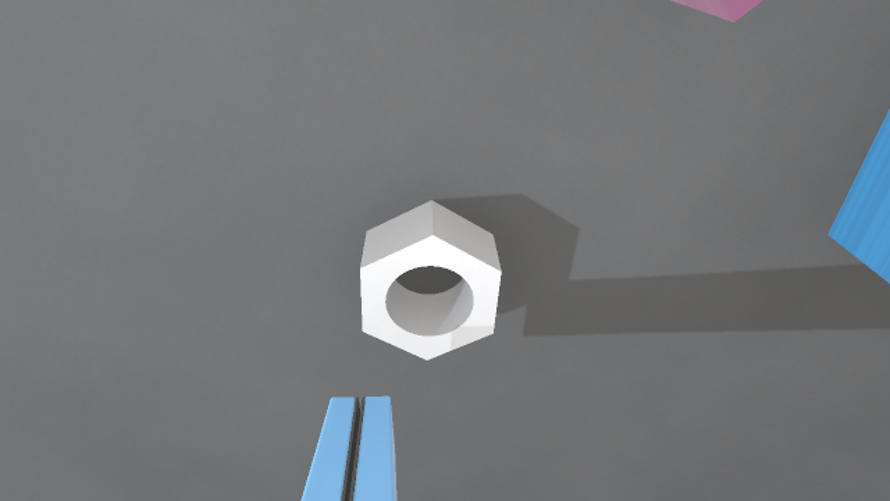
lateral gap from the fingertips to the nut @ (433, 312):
16 millimeters right
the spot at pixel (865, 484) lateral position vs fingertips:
178 millimeters right
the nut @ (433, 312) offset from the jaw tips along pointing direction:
30 millimeters
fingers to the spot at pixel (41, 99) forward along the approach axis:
38 millimeters
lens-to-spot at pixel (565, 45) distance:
112 millimeters
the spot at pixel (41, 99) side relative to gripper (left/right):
left
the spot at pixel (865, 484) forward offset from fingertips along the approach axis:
37 millimeters
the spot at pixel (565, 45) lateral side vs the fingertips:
right
